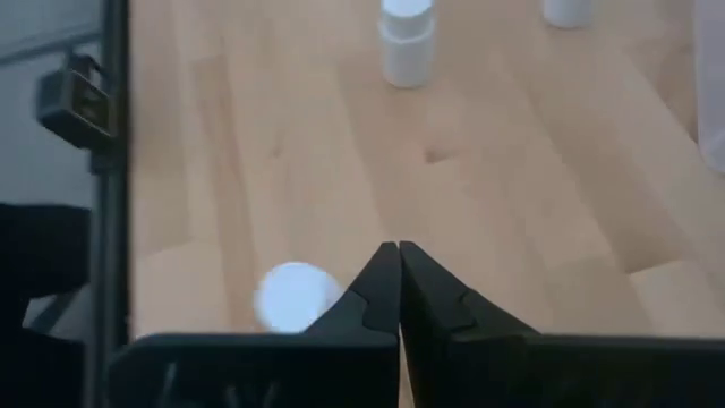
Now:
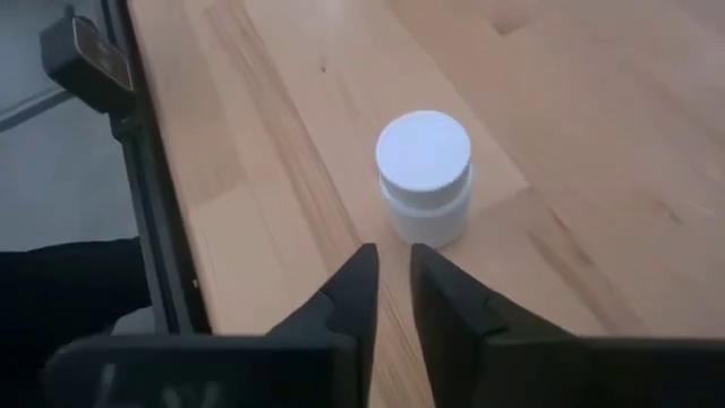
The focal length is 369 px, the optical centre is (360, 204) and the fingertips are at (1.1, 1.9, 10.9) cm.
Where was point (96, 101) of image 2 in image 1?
[77, 141]
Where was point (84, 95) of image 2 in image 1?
[66, 136]
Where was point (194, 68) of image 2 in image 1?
[171, 121]
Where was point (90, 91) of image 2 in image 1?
[72, 134]
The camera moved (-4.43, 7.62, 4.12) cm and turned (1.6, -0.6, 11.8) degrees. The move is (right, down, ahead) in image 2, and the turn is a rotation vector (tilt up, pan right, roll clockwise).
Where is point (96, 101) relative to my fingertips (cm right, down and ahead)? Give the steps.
Match in image 1: (77, 141)
Lens distortion: small
Corrected for the turn = (77, 141) rotated by (-1.6, 0.6, -11.8) degrees = (78, 210)
Parallax in y = 210 - 101 = 109 px
Pixels from centre = 210 - 204 = 6 px
Depth = (focal length * move down - pixels from centre * move ahead) / parallax = (369 * 7.62 - 6 * 4.12) / 109 = (2811.78 - 24.72) / 109 = 2787.06 / 109 = 25.6 cm
Right of the camera: about -18.6 cm
Down from the camera: about -7.3 cm
From the fingertips = (right, down, depth) - fingertips = (-18.6, -7.3, 25.6) - (1.1, 1.9, 10.9) = (-19.7, -9.2, 14.7) cm
Is that point where the fingertips would close? no
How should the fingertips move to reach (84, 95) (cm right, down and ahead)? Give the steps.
Match in image 1: (66, 136)
Lens distortion: small
Corrected for the turn = (66, 136) rotated by (-1.6, 0.6, -11.8) degrees = (66, 207)
Parallax in y = 207 - 95 = 112 px
Pixels from centre = 207 - 204 = 3 px
Depth = (focal length * move down - pixels from centre * move ahead) / parallax = (369 * 7.62 - 3 * 4.12) / 112 = (2811.78 - 12.36) / 112 = 2799.42 / 112 = 25.0 cm
Right of the camera: about -19.0 cm
Down from the camera: about -7.5 cm
From the fingertips = (right, down, depth) - fingertips = (-19.0, -7.5, 25.0) - (1.1, 1.9, 10.9) = (-20.1, -9.4, 14.1) cm
Is that point where the fingertips would close? no
